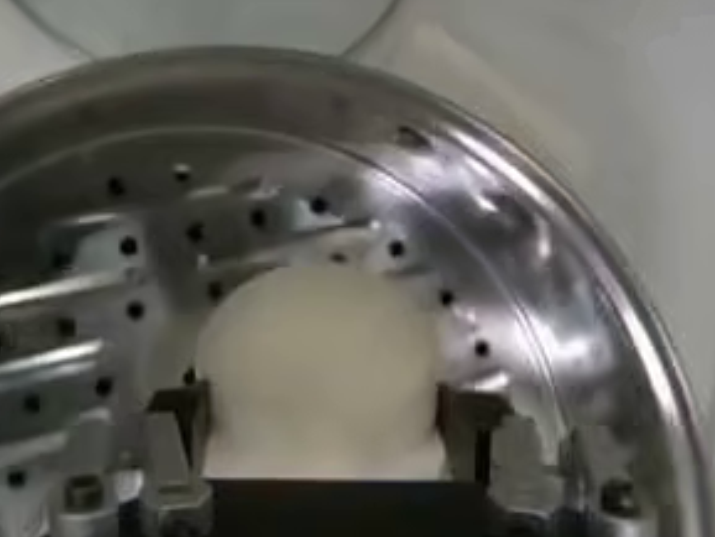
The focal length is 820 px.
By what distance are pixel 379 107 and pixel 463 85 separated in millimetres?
263

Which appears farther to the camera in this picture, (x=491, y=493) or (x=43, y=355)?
(x=43, y=355)

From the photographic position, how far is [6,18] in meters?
0.43

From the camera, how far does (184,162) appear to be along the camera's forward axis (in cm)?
28.5

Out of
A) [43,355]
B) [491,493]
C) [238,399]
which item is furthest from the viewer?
[43,355]

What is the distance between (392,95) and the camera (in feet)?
0.91

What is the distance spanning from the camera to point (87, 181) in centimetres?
27.5

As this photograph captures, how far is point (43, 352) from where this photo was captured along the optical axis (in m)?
0.28

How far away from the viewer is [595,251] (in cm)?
28.2

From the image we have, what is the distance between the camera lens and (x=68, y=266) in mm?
283

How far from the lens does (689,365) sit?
562 mm

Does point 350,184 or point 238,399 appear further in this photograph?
point 350,184

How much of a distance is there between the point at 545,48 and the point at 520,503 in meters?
0.45

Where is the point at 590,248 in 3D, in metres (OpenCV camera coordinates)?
(0.077, -0.007, 0.282)

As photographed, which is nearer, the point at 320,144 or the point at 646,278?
the point at 320,144

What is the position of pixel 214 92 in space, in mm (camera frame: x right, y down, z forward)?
(-49, -59, 270)

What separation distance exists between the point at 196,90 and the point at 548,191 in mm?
123

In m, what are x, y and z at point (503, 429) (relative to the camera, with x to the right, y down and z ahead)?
(0.033, 0.037, 0.197)

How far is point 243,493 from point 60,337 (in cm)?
14.4

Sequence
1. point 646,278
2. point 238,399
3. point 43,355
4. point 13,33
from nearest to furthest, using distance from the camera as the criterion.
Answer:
1. point 238,399
2. point 43,355
3. point 13,33
4. point 646,278

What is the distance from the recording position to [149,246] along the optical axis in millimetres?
291

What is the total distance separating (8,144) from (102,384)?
0.295ft
